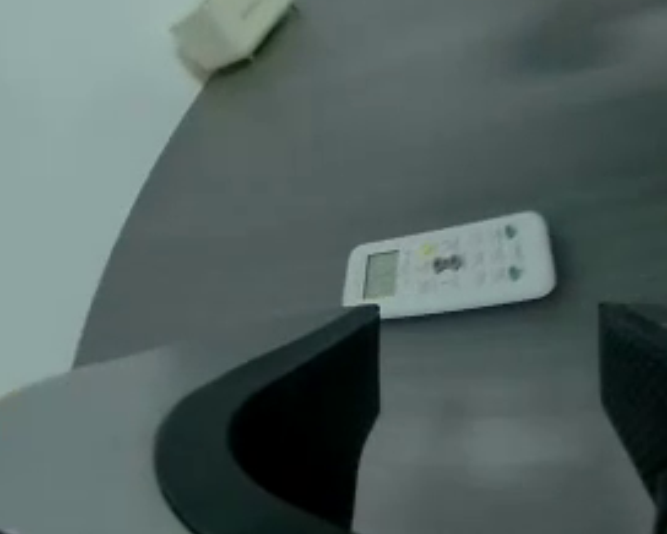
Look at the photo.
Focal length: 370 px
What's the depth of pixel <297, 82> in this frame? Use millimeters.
Approximately 480 mm.
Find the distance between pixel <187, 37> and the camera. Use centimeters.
Close to 60.6 cm.
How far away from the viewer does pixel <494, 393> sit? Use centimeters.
Somewhere near 19.3 cm.
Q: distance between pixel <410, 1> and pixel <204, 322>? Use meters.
Roughly 0.460 m.
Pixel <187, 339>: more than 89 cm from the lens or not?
No
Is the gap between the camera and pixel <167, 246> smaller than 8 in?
No
